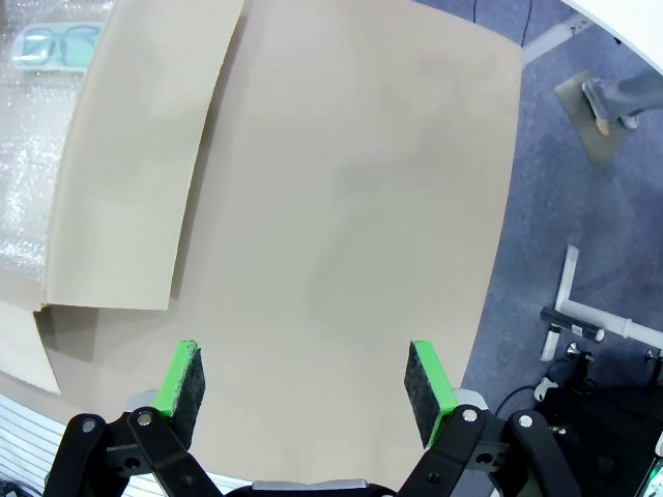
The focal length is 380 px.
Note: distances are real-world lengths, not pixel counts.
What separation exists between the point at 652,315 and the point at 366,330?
2.061m

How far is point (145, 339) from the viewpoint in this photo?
367 mm

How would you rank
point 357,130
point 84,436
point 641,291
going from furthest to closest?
point 641,291 → point 357,130 → point 84,436

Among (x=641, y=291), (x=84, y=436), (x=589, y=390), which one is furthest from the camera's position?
(x=641, y=291)

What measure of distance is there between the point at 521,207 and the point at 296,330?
1281 millimetres

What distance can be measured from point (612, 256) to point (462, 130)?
1.584 m

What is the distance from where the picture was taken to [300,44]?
0.358 metres

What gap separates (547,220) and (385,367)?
1.309 m

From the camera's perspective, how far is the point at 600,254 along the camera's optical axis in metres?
1.414

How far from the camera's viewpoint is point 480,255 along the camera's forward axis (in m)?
0.397

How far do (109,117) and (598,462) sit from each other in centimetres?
152.7

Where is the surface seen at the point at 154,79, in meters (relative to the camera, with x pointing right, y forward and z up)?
(-0.162, 0.288, 0.161)

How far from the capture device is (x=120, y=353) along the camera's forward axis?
365 millimetres

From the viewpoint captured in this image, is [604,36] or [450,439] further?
[604,36]

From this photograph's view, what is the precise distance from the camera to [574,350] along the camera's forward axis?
55.18 inches

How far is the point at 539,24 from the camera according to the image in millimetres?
1302

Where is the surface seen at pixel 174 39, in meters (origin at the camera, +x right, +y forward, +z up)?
(-0.148, 0.289, 0.203)

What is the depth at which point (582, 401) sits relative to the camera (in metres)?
1.187

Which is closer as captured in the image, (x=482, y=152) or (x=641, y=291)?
(x=482, y=152)

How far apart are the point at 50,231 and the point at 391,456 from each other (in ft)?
1.438

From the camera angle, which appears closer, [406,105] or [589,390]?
[406,105]

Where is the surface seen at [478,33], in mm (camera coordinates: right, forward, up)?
(179, 378, 272)

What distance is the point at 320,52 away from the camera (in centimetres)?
36.1
